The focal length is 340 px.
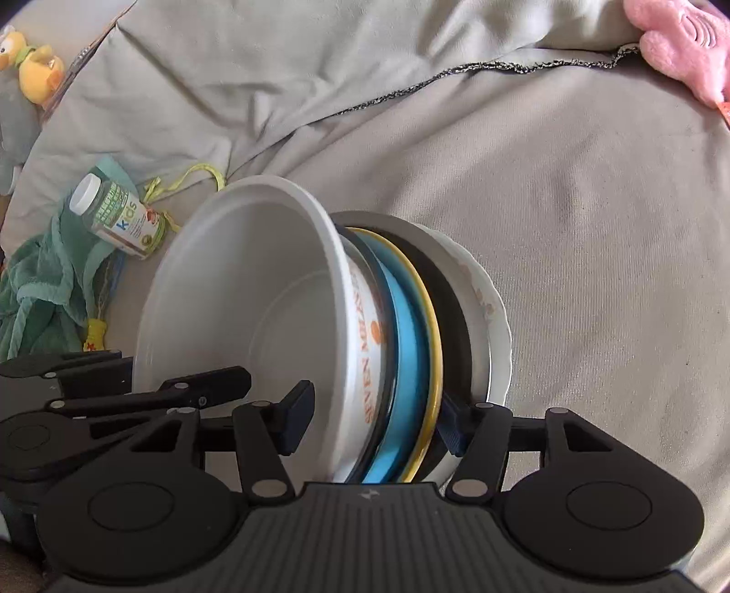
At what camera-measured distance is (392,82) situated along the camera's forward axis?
0.309 metres

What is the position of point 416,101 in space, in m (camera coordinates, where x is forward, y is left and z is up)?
(0.290, -0.045, 0.201)

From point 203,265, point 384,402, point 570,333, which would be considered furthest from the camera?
point 570,333

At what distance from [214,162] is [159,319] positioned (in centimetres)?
40.7

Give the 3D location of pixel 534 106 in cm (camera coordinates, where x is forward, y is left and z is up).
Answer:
(24.0, -14.7, 17.8)

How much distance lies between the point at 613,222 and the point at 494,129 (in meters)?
0.126

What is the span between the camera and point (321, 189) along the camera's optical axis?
12.18 inches

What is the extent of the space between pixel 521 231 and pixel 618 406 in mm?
137

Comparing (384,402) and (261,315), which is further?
(261,315)

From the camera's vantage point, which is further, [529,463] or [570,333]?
[570,333]

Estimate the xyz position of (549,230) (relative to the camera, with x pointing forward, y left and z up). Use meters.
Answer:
(0.214, -0.126, 0.054)

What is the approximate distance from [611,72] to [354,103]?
286 mm

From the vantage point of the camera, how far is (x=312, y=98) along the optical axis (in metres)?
0.355

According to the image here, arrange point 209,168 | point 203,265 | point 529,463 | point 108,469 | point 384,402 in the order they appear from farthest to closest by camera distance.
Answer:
point 209,168 → point 529,463 → point 203,265 → point 384,402 → point 108,469

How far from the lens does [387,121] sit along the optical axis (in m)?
0.295

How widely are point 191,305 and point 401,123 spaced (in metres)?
0.250

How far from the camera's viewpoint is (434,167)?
0.851ft

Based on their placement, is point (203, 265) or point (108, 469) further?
point (203, 265)

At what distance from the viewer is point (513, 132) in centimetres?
24.3

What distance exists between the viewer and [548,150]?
22.8cm

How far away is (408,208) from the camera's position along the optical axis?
259 millimetres

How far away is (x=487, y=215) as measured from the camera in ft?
0.773

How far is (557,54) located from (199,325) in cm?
40.9
